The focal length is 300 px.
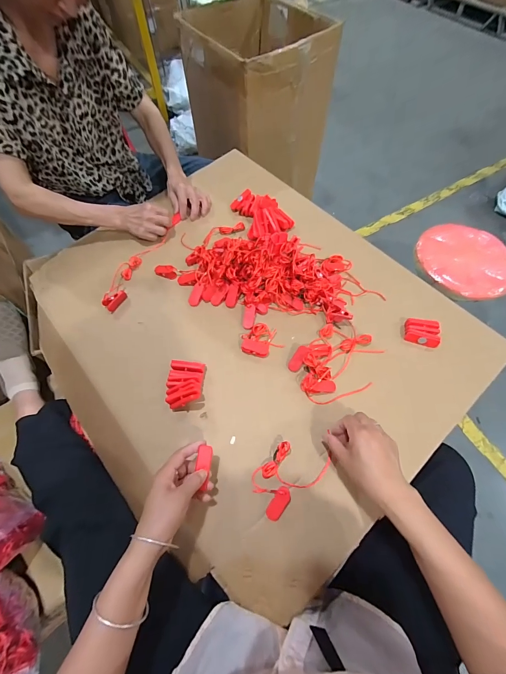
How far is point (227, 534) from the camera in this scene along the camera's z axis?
44.2 cm

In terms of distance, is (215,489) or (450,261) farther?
(450,261)

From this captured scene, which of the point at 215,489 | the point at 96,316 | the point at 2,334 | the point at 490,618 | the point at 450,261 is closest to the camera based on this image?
the point at 490,618

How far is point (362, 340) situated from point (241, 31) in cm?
113.1

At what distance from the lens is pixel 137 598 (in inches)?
13.05

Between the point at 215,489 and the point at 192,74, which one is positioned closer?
the point at 215,489

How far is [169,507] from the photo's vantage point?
36.7 cm

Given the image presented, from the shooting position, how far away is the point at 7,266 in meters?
0.832

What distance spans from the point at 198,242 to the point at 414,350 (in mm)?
507

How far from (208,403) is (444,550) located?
14.59 inches

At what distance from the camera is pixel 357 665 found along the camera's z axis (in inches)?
13.77

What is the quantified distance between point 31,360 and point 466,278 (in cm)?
113.2

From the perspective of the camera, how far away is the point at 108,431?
533mm

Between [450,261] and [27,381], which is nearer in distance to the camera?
[27,381]

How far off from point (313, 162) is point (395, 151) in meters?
0.870

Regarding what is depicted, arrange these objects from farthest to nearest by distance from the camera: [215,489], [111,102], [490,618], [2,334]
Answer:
[111,102] → [2,334] → [215,489] → [490,618]

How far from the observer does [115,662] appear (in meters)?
0.310

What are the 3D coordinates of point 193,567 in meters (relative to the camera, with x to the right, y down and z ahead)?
(-0.089, 0.350, 0.453)

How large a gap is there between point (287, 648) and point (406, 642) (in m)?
0.146

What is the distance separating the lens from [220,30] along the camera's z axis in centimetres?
97.7

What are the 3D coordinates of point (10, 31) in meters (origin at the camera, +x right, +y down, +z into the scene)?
(-0.436, -0.548, 0.537)

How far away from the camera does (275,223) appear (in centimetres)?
67.8

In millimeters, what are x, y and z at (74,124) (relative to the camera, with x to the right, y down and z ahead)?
(-421, -501, 707)
